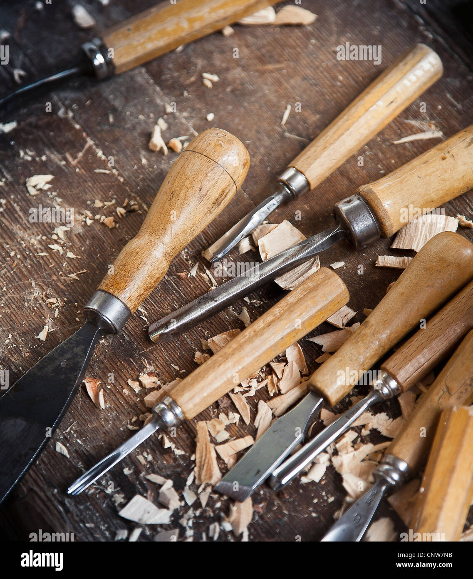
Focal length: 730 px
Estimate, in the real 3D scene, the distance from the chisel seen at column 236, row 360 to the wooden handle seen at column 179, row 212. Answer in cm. About 9.7 centimetres.
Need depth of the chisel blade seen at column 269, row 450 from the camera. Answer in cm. The camera is 41.4 centimetres from the chisel blade seen at column 269, row 450.
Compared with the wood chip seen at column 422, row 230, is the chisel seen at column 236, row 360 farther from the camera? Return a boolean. false
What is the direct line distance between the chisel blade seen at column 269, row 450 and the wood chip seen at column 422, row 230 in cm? Roughly 18.4 centimetres in a straight line.
